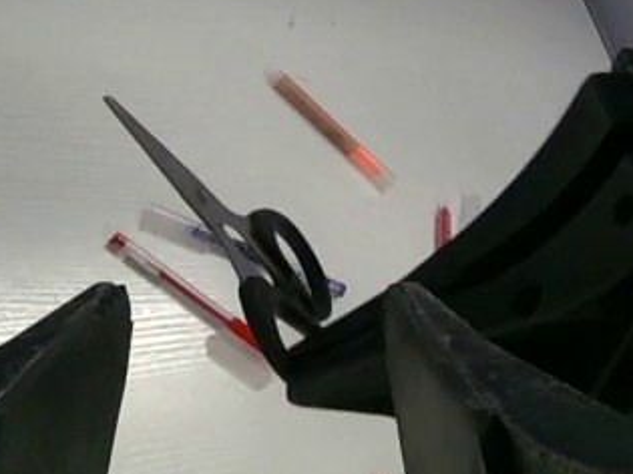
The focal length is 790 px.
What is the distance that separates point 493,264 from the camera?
0.663 feet

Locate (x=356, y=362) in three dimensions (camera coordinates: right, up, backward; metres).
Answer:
(0.011, -0.034, -0.214)

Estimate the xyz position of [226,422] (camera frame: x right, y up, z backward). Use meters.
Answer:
(-0.050, -0.102, -0.436)

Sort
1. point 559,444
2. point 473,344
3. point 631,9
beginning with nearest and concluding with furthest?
point 559,444
point 473,344
point 631,9

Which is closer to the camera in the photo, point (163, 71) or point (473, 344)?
point (473, 344)

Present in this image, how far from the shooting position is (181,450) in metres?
0.415

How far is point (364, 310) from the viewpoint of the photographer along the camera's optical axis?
0.716 feet

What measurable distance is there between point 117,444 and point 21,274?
0.331 feet

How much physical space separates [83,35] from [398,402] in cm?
41.8

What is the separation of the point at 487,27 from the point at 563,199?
2.039ft

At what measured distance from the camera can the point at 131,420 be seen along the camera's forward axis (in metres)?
0.406

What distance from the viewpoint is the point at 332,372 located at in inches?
8.57

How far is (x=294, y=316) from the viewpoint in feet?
0.773

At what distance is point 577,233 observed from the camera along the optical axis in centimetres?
17.8

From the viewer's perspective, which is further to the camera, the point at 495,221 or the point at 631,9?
the point at 631,9

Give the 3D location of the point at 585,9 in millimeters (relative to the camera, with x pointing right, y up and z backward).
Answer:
(310, 264, -909)

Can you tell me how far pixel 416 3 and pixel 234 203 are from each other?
322 mm

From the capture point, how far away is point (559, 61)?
2.687ft

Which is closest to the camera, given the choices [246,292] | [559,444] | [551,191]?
[559,444]

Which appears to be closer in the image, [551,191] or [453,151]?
[551,191]

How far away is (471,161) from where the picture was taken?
0.661m

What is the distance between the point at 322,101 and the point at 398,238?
0.384 feet

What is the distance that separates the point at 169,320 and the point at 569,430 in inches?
14.97
